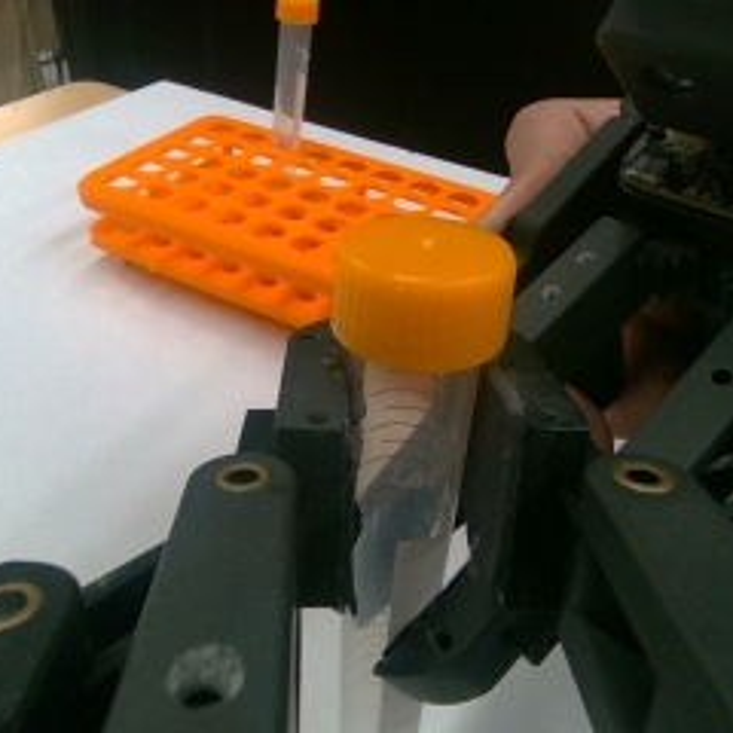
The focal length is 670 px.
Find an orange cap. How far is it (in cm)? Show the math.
Pixel: (426, 267)
Opposite edges: (334, 294), (511, 294)
Apparent size = 511 − 334 = 177 px
Actual size ≈ 2.2 cm
Depth = focal length × actual size ÷ apparent size = 670 × 2.2 ÷ 177 = 8.3 cm
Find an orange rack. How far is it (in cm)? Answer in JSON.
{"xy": [227, 212], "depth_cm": 32.9}
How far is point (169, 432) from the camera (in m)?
0.279
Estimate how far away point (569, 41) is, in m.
0.935
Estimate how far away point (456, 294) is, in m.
0.080
